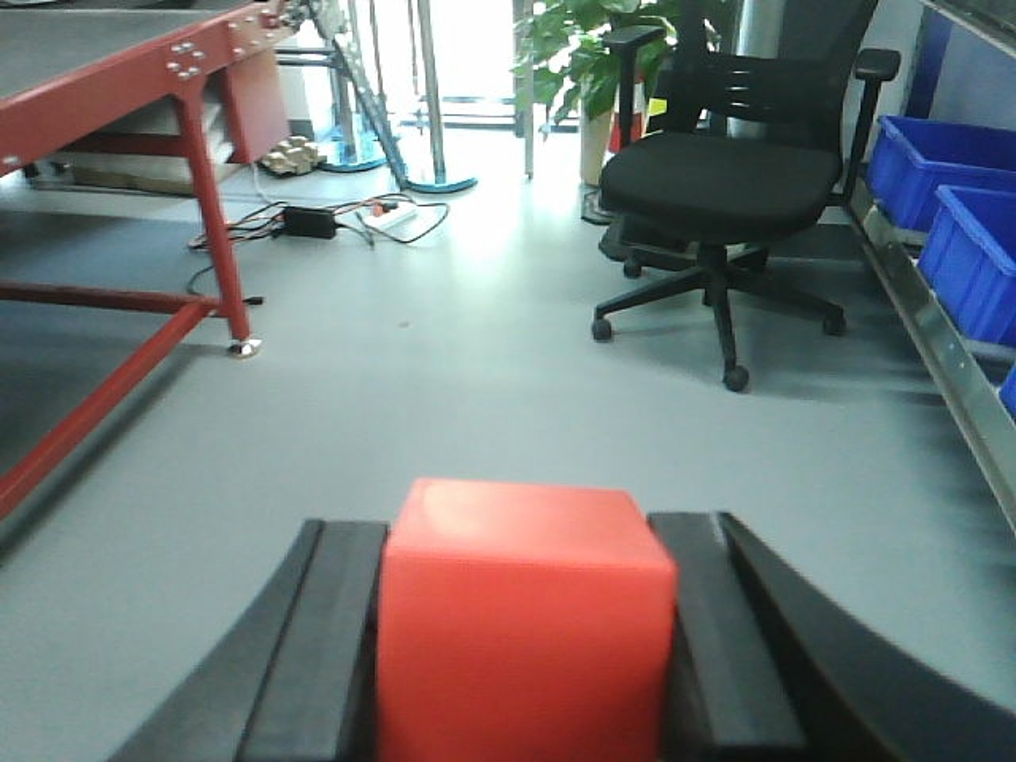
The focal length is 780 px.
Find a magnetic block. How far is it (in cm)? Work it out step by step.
Location: (527, 604)
Edges: (380, 620), (672, 620)
Apparent span = 672 - 380 = 292 px
True span ≈ 3.2 cm
Distance from the camera = focal length * true span / apparent span = 780 * 3.2 / 292 = 8.5 cm
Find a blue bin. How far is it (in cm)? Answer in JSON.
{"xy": [969, 257], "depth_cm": 138.5}
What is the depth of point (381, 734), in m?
0.088
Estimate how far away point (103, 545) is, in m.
1.482
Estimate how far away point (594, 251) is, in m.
2.452
